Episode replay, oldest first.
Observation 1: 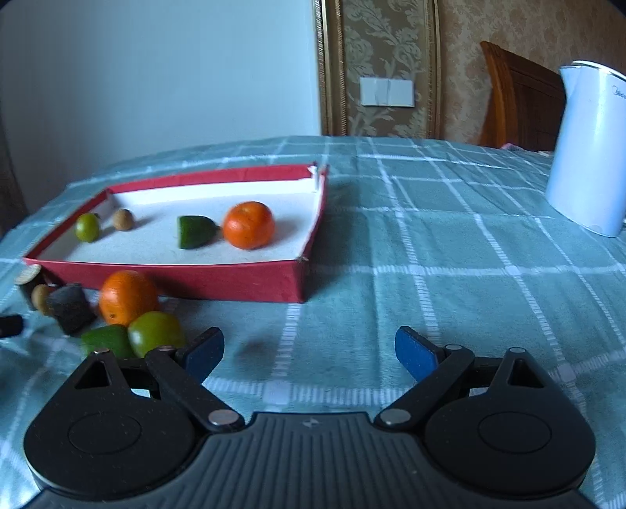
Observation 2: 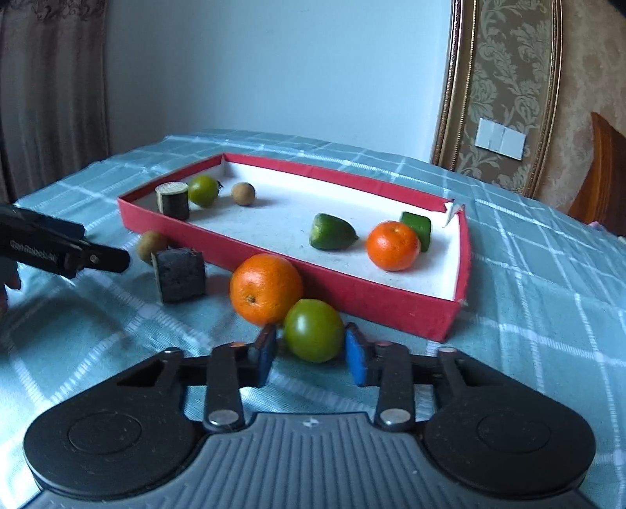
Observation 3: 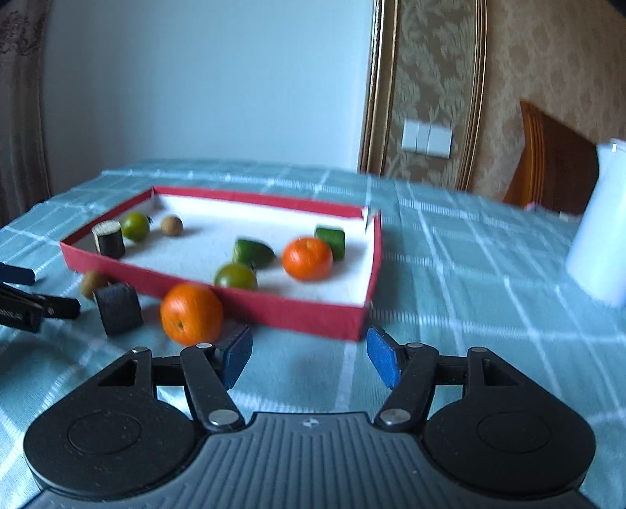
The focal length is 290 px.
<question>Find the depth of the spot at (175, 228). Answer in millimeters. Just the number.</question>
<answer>303</answer>
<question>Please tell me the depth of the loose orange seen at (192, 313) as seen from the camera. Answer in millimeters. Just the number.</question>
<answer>167</answer>
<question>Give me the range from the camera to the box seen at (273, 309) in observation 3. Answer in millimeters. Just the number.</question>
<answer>195</answer>
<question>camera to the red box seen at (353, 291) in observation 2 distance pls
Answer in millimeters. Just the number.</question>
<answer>175</answer>
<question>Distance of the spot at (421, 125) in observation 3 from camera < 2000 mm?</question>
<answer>yes</answer>
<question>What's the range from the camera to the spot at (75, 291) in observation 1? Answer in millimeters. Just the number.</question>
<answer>164</answer>
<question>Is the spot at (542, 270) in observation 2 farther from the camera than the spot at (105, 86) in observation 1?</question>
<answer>no</answer>
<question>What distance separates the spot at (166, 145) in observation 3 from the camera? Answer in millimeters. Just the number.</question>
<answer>833</answer>
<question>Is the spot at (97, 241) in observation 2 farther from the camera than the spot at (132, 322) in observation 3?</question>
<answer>yes</answer>
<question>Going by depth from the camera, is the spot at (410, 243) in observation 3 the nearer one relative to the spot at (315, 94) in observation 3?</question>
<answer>yes</answer>
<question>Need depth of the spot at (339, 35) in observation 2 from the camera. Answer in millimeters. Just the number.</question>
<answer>671</answer>
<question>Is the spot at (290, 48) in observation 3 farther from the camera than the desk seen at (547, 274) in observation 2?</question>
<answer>yes</answer>
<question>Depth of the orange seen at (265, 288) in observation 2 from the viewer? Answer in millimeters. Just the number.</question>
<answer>156</answer>
